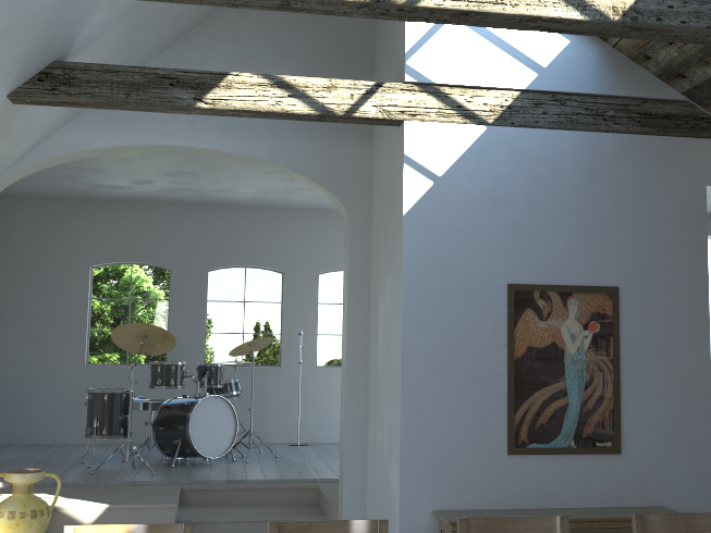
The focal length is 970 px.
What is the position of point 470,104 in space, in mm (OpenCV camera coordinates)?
(734, -1029, 6077)

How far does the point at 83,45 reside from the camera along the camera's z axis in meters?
5.85

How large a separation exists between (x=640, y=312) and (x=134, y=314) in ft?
24.6

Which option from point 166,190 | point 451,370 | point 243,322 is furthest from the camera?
point 243,322

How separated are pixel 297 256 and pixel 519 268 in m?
6.52

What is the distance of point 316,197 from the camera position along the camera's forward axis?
11453mm

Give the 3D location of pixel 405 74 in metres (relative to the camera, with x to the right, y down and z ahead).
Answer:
(0.32, -1.21, 6.02)

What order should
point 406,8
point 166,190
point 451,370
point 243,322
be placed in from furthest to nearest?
point 243,322 > point 166,190 > point 451,370 > point 406,8

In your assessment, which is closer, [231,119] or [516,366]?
[516,366]

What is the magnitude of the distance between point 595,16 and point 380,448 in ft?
11.2

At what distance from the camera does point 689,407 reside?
6098mm

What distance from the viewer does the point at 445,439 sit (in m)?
5.86

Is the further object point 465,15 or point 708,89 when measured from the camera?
point 708,89

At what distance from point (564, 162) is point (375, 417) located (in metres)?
2.19

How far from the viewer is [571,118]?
617 centimetres

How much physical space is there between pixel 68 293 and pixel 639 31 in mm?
9099

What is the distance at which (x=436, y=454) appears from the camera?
585 centimetres

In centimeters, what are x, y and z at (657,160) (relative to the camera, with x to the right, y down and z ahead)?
(198, -69, 621)

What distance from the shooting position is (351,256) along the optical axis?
23.5 ft

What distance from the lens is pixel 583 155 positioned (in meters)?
6.14

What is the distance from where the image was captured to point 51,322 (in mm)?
11820

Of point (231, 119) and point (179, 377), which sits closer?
point (231, 119)

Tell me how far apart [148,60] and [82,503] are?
3387 mm
